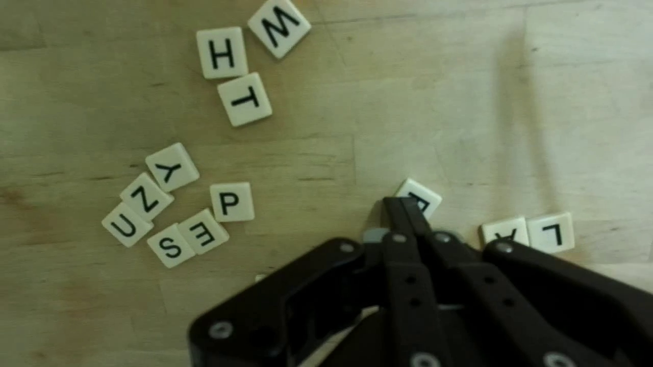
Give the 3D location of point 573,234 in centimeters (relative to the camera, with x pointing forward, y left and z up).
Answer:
(17.2, -11.2, -2.3)

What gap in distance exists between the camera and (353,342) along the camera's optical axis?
0.278 ft

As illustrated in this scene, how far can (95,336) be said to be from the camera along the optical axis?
214 mm

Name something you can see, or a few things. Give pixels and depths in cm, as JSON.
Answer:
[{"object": "tile", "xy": [502, 230], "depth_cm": 17.3}]

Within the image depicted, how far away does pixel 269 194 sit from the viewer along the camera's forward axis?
7.00 inches

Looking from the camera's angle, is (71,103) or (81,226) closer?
(71,103)

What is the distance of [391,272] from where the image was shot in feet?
0.326

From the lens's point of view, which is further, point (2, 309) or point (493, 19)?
point (2, 309)

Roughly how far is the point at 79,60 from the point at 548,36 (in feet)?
0.640

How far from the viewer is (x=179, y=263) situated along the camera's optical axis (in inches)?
7.64

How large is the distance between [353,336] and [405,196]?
0.096 metres

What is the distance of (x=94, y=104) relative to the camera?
169 millimetres

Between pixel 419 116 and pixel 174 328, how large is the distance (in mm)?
172

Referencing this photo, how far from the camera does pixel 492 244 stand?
4.78 inches

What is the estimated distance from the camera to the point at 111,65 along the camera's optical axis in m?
0.163

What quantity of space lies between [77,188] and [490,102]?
0.196m

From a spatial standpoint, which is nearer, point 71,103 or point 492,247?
point 492,247

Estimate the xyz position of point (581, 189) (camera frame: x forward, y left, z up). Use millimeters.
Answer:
(166, -112, -2)
